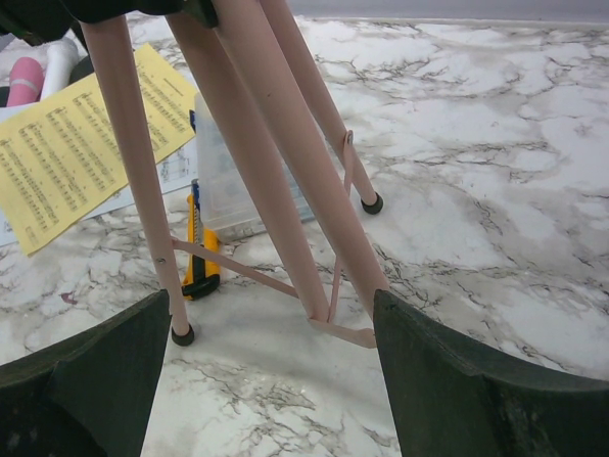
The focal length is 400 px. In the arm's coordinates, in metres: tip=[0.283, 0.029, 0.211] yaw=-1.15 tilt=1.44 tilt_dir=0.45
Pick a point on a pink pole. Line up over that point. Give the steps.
Pink pole: at (108, 38)
Going straight down, the gripper lands at: (332, 407)
Error right in the picture ~ -0.035 m
Error up in the picture ~ 0.061 m
Picture right, in the arm's axes = (cos(yaw), sin(yaw)) = (cos(-1.15), sin(-1.15)) = (0.408, -0.913)
Picture up, in the arm's axes = (-sin(yaw), cos(yaw)) = (0.913, 0.408)
Move = error right * picture right + error up * picture up = -0.035 * (0.408, -0.913) + 0.061 * (0.913, 0.408) = (0.041, 0.057) m
Goal = tip + move = (0.283, 0.029) + (0.041, 0.057) = (0.324, 0.086) m
Length of the move = sqrt(0.041**2 + 0.057**2) = 0.070 m
Lined up already (within 0.02 m)? 0.070 >= 0.02, so no
